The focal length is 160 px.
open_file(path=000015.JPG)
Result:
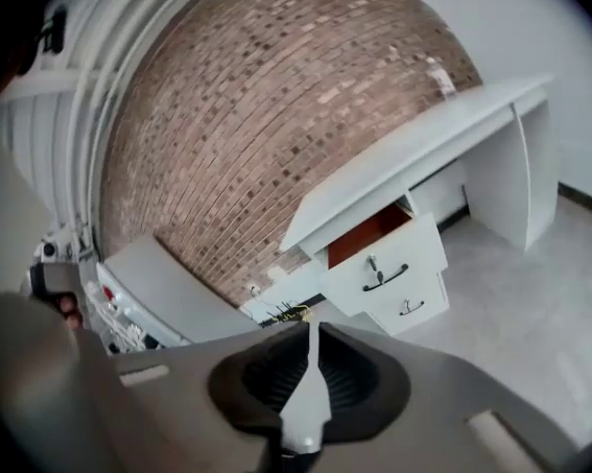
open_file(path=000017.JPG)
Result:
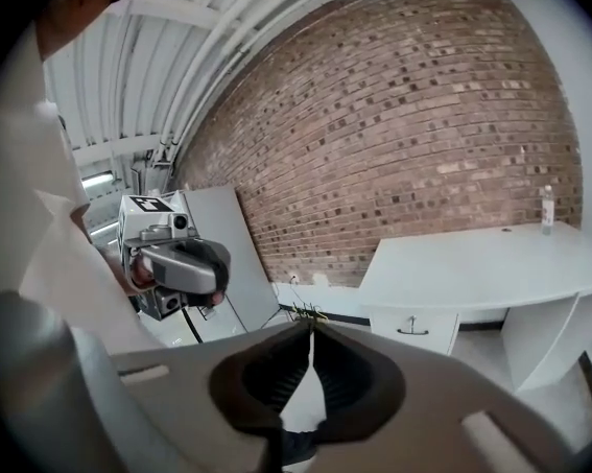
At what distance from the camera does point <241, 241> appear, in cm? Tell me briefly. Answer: 156.3 cm.
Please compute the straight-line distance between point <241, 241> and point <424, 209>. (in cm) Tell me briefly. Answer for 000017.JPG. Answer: It comes to 153.6 cm.
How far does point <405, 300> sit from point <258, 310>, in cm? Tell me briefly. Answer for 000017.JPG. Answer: 151.2 cm or so.
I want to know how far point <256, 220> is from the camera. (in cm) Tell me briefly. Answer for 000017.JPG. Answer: 160.5 cm, roughly.
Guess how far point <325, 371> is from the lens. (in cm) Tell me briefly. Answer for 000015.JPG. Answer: Point <325, 371> sits about 8.6 cm away.
